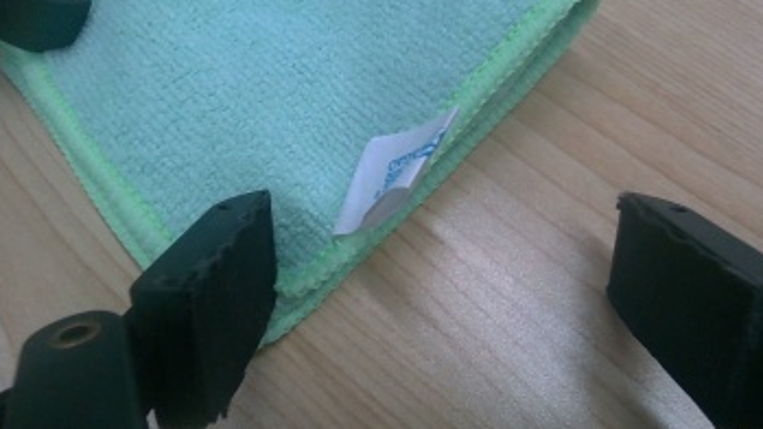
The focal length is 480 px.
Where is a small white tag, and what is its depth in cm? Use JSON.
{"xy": [396, 154], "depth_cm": 10.1}
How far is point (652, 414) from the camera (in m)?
0.09
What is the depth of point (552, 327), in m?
0.10
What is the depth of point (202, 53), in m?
0.12
